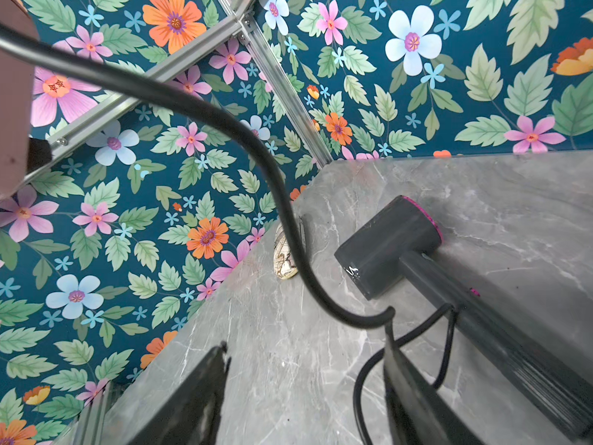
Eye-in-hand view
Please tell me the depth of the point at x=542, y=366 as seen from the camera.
approximately 17.2 centimeters
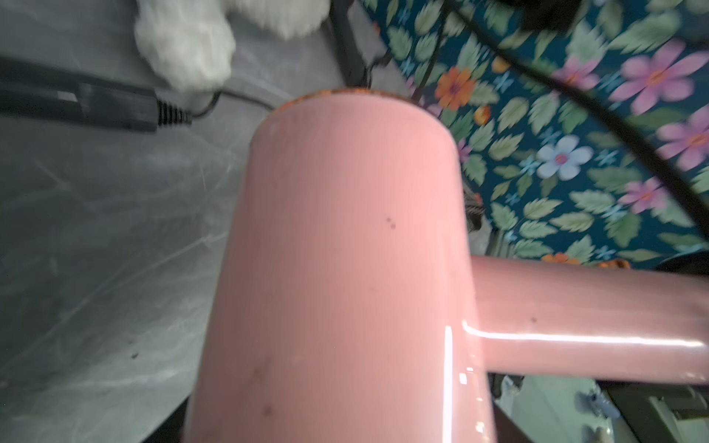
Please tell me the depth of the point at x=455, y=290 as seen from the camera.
approximately 6.1 centimeters
